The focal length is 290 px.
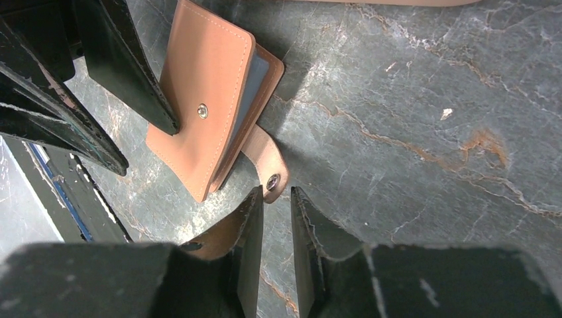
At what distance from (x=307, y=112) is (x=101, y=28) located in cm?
12.2

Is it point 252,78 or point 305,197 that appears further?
point 252,78

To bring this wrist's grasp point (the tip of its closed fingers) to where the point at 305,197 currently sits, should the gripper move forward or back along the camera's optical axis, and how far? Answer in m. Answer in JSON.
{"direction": "back", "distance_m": 0.027}

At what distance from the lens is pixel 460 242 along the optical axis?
0.440 ft

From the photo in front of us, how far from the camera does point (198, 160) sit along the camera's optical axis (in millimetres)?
174

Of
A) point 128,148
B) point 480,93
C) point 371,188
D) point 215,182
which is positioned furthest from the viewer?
point 128,148

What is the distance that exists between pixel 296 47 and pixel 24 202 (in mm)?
455

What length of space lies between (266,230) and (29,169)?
364mm

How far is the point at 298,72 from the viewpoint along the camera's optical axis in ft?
0.527

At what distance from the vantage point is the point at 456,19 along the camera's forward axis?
0.394 feet

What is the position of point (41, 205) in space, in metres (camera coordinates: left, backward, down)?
(0.310, -0.369, 0.060)

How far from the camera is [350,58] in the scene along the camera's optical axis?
0.475 ft

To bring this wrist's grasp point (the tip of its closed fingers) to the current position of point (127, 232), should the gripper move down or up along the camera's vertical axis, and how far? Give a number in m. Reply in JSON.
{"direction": "down", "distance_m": 0.056}

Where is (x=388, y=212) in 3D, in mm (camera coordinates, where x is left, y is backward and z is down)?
(-57, -149, 27)

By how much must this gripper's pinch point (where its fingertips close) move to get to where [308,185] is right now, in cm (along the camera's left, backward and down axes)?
(-1.9, -2.0, -0.2)

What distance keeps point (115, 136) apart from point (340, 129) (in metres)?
0.214

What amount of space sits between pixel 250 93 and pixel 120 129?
15.8 centimetres

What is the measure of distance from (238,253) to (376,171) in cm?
10.3

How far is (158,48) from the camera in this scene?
214mm

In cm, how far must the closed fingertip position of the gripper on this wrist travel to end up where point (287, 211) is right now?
3.5

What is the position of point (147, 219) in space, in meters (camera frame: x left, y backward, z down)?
(0.120, -0.260, 0.054)

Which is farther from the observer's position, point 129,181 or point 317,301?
point 129,181

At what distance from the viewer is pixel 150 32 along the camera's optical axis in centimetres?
21.6

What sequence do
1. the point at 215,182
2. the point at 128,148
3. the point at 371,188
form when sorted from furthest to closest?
the point at 128,148 → the point at 215,182 → the point at 371,188

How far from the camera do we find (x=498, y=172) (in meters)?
0.122

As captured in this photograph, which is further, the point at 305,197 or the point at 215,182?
the point at 215,182

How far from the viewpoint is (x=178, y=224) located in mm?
238
